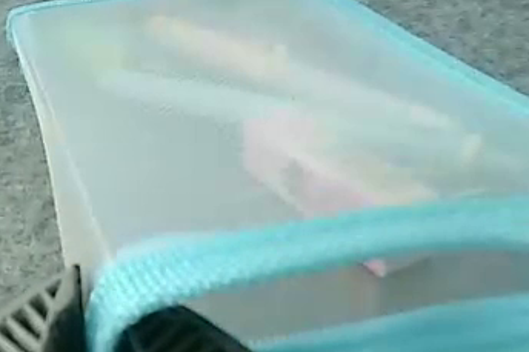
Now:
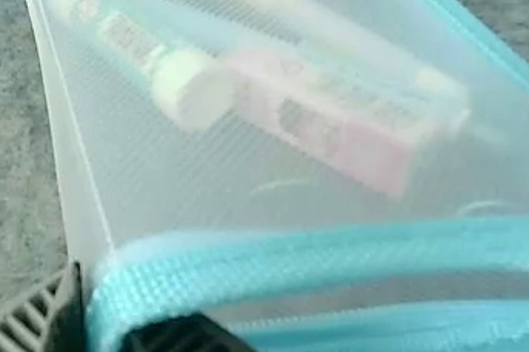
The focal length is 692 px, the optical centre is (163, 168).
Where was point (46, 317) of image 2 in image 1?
on the gripper
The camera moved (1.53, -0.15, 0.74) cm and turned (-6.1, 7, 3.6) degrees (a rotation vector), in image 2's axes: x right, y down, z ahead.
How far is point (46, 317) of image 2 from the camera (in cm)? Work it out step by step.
In image 1: it moves with the camera, so can't triangulate
Estimated depth ≈ 11.3 cm
